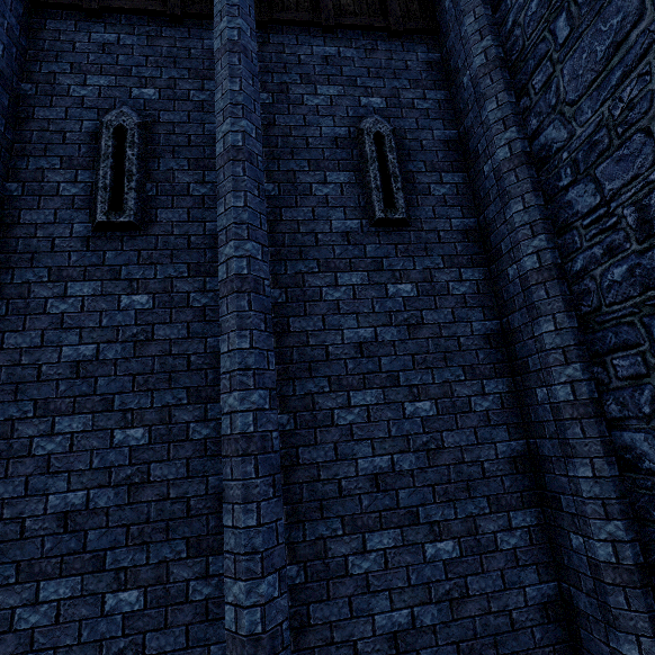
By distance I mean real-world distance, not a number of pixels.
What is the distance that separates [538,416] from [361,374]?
2071mm

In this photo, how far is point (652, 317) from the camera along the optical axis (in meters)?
3.05

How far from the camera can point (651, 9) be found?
2984mm

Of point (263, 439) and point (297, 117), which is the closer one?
point (263, 439)

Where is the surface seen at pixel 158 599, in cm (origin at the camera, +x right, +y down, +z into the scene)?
(-161, 259, 339)

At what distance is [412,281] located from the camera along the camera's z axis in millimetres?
4651

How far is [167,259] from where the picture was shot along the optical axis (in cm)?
440

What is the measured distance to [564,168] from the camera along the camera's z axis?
394 cm

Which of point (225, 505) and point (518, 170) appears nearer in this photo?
point (225, 505)

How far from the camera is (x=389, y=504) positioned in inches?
151

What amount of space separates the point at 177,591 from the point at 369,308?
3.56 meters

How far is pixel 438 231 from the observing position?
4.92 metres

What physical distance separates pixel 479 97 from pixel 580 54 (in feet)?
4.53

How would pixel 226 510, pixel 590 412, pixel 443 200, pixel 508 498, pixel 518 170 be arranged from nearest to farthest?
1. pixel 226 510
2. pixel 590 412
3. pixel 508 498
4. pixel 518 170
5. pixel 443 200

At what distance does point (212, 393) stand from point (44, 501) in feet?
6.00

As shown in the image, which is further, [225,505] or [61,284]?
[61,284]

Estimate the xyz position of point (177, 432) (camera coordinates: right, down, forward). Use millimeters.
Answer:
(-1591, 1124, 3842)

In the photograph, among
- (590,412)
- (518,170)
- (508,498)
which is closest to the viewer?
(590,412)

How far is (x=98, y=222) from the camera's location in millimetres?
4338

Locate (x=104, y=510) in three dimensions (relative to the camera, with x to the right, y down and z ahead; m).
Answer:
(-2.20, 1.81, 3.57)

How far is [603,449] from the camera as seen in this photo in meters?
3.41

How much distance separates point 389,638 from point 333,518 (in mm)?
1249

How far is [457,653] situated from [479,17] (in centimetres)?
776
